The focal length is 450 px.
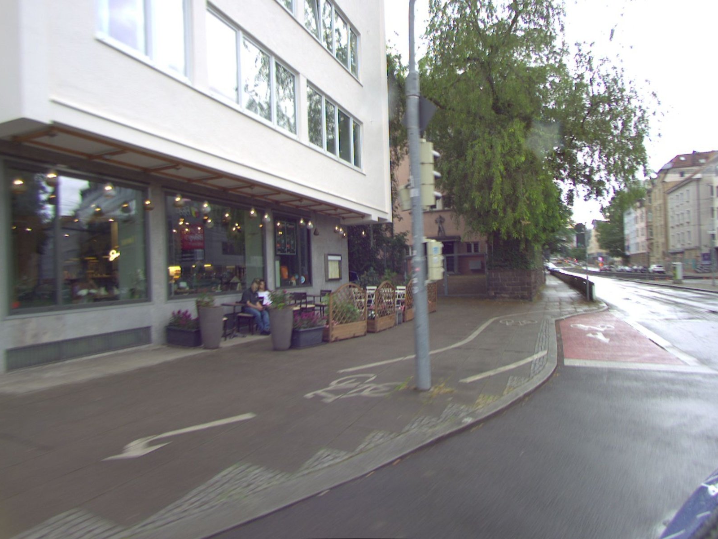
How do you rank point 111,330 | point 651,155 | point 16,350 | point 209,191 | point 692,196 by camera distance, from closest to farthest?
point 16,350 < point 111,330 < point 209,191 < point 651,155 < point 692,196

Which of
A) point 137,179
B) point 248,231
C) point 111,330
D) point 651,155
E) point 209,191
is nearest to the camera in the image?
point 111,330

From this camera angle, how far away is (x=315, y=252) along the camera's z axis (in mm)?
14777

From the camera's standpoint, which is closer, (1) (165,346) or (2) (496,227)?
(1) (165,346)

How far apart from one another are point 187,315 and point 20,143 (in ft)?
12.8

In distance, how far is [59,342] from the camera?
22.7 ft

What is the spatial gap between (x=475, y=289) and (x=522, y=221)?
7.46 meters

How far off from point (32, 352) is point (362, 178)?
11.2 meters

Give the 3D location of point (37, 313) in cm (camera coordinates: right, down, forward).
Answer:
(-475, 62, 657)

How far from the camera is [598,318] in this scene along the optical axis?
42.6 feet

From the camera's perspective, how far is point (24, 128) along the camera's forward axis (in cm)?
568

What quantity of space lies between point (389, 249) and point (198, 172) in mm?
14135

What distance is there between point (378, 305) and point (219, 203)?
14.2 feet

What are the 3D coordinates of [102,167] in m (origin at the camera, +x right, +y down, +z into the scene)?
(-4.38, -1.69, 7.61)

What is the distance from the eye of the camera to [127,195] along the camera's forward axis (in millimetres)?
8710

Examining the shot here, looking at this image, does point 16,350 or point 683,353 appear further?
point 683,353

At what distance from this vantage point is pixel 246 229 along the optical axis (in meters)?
12.3

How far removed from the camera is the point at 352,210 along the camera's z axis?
15.0 m

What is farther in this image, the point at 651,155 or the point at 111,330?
the point at 651,155

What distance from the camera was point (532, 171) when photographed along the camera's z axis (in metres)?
16.7

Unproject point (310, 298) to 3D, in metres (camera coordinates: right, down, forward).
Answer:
(-1.56, 0.91, 14.32)

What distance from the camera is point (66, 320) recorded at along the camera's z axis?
7.00 metres

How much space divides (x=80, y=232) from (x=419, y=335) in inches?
573
